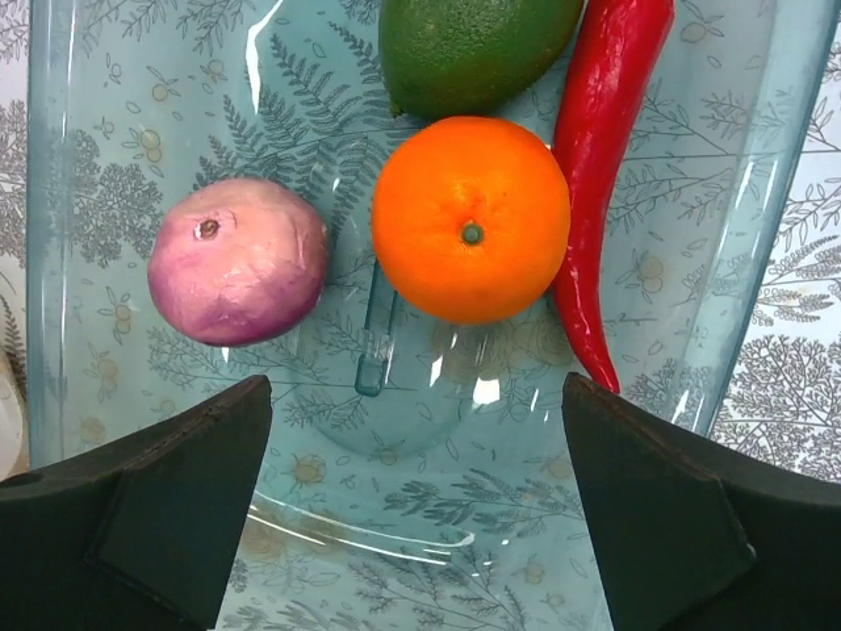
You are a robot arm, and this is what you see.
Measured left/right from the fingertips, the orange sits 17 millimeters to the right.
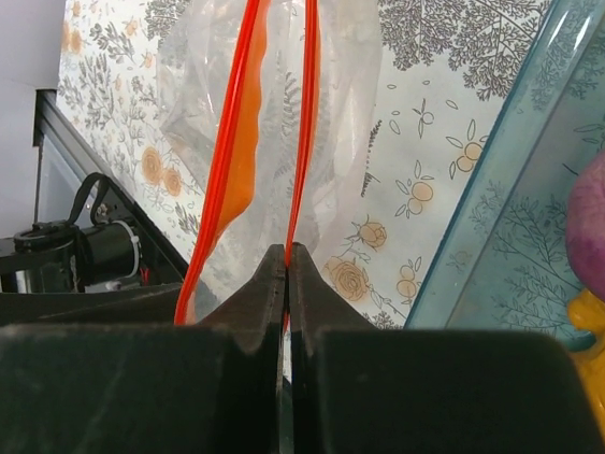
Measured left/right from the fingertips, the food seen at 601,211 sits 105 millimeters to the right.
